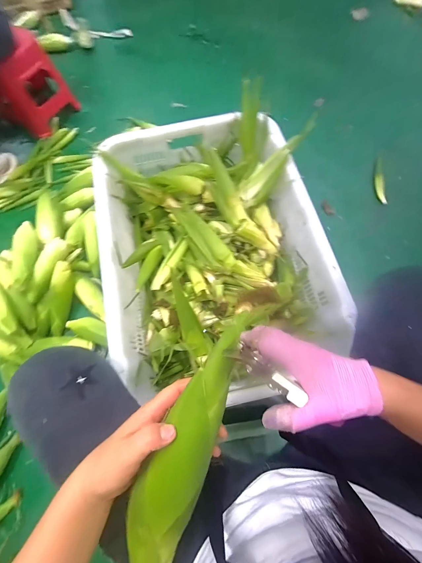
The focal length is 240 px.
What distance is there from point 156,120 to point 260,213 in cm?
107.3

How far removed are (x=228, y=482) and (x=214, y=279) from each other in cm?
39.4

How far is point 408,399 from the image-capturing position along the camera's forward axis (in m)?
0.243

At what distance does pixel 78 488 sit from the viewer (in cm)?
24.4

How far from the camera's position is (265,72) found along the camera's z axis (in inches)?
54.04

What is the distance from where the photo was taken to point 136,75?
4.356 ft

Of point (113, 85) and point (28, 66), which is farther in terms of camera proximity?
point (113, 85)

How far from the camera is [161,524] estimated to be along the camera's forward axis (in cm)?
24.7

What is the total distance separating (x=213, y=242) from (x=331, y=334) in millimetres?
338

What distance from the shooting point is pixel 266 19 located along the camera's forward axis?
5.129 ft

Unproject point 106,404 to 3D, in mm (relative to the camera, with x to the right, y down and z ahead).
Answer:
(-161, 189, 374)

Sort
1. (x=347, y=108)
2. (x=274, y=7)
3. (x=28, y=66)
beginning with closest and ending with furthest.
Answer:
(x=28, y=66) → (x=347, y=108) → (x=274, y=7)

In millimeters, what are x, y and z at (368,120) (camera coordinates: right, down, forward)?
(749, -766, 1163)

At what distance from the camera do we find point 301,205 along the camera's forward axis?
1.807 ft

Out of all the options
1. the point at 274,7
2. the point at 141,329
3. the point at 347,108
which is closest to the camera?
the point at 141,329

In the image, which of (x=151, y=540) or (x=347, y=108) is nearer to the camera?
(x=151, y=540)

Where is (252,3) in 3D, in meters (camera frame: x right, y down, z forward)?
(0.266, -1.770, 1.555)

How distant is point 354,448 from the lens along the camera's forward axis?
362mm

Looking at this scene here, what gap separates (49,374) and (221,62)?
170.3cm

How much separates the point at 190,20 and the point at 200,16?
0.075 m

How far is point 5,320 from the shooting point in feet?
2.304

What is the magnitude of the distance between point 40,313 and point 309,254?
2.770 ft

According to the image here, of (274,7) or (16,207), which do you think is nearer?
(16,207)
